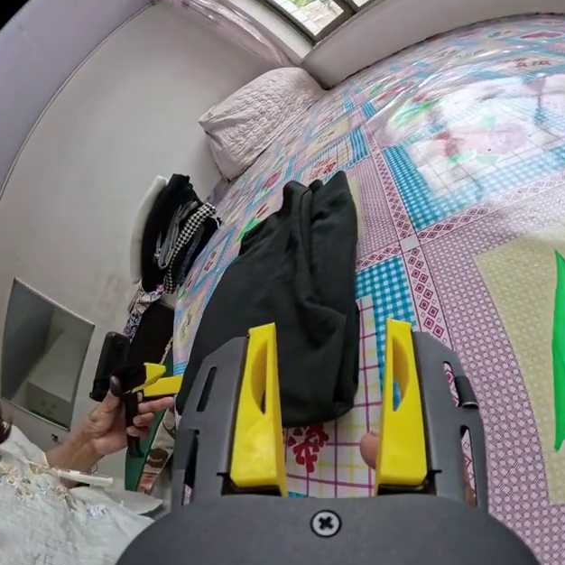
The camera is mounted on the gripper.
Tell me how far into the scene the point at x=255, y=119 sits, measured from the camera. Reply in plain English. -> The point at x=255, y=119 lies at roughly 2.16 m from the camera.
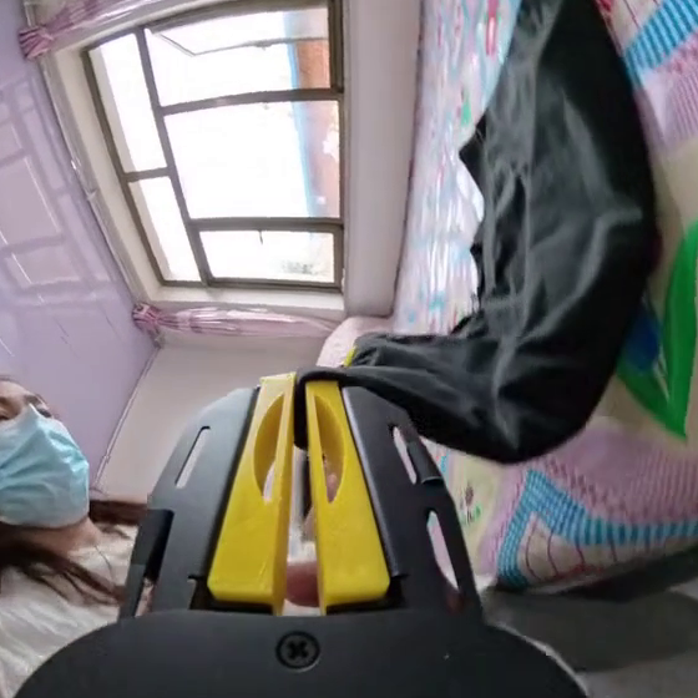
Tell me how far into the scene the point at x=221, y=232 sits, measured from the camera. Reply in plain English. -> The point at x=221, y=232 lies at roughly 2.93 m from the camera.
